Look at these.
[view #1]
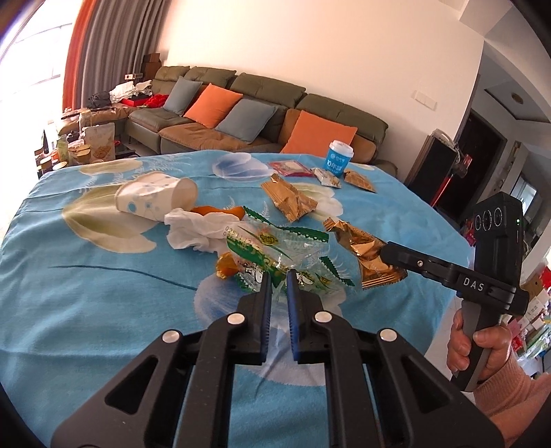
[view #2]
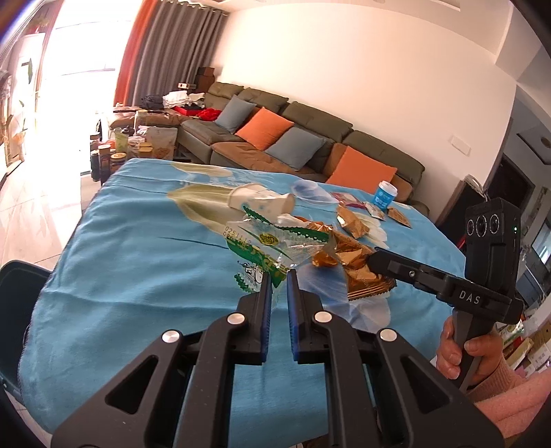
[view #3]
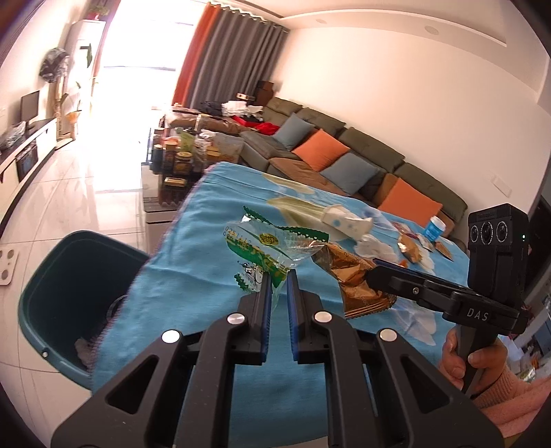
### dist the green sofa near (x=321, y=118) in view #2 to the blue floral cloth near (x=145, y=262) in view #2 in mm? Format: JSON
{"value_mm": 1922}

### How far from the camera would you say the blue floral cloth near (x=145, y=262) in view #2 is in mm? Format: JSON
{"value_mm": 184}

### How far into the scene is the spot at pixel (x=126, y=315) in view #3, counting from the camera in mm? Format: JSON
{"value_mm": 127}

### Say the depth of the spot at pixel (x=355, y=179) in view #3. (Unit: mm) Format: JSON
{"value_mm": 1640}

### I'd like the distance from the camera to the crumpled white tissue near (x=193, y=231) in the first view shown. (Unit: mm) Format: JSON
{"value_mm": 187}

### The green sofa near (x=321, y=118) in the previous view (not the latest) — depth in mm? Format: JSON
{"value_mm": 1746}

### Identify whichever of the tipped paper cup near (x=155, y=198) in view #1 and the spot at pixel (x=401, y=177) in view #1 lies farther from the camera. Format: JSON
{"value": "spot at pixel (x=401, y=177) in view #1"}

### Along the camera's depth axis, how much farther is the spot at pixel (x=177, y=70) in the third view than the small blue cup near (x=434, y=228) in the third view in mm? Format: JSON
{"value_mm": 1951}

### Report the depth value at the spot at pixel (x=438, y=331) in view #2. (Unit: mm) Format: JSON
{"value_mm": 224}

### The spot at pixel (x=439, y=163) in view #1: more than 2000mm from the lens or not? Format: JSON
{"value": false}

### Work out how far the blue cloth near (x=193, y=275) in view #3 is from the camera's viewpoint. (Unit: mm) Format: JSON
{"value_mm": 190}

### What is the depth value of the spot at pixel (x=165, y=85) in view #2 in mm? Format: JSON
{"value_mm": 2579}

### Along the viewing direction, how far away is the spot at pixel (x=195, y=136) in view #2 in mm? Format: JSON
{"value_mm": 1818}

